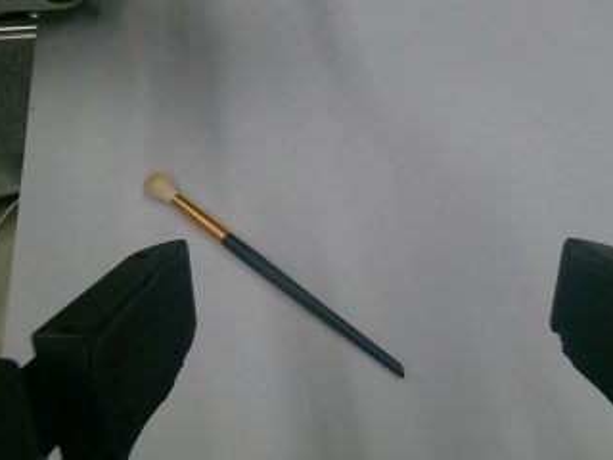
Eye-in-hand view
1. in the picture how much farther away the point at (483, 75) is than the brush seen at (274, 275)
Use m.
About 0.054m
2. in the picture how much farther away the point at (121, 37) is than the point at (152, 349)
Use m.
About 0.187m
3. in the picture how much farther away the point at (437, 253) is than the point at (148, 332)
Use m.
About 0.142m
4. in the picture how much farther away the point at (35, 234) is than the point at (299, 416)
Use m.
About 0.029m
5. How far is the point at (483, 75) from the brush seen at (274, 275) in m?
About 0.186m
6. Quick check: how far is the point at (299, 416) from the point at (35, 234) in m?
About 0.159m
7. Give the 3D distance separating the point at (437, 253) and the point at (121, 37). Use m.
About 0.231m
